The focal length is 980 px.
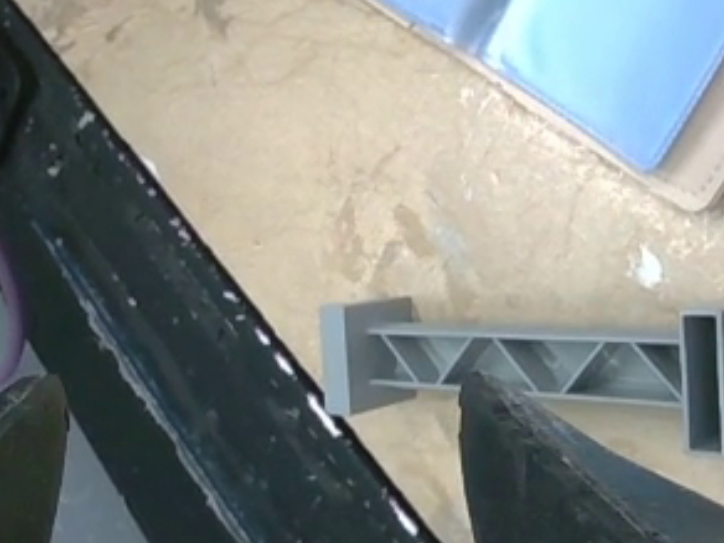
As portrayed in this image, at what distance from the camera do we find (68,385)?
16.21 inches

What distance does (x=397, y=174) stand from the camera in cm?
29.9

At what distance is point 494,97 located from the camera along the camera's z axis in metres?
0.276

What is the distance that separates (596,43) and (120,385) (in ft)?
0.774

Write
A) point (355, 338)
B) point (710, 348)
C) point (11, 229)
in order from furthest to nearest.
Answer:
point (11, 229)
point (355, 338)
point (710, 348)

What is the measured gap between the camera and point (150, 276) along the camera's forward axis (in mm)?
379

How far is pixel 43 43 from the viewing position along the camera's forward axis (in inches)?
16.51

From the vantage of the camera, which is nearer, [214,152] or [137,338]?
[214,152]

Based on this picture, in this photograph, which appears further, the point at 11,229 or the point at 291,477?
the point at 11,229

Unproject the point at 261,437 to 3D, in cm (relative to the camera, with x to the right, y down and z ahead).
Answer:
(-3.6, 5.9, 34.3)

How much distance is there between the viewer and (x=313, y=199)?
323mm

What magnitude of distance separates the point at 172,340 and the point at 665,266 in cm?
19.3

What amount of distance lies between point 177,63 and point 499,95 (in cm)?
14.0

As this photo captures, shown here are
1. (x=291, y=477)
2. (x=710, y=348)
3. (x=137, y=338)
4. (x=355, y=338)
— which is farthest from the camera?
(x=137, y=338)

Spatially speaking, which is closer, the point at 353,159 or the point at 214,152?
the point at 353,159

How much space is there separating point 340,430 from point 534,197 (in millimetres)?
103

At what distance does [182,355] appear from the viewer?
368mm

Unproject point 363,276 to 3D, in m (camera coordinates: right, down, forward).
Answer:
(0.000, 0.002, 0.311)

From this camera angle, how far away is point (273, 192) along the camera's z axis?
1.095ft

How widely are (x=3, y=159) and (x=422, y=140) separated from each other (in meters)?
0.232

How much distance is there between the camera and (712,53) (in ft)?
0.737

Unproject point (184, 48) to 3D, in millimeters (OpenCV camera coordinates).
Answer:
(-66, -83, 358)

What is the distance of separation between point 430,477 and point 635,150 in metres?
0.119
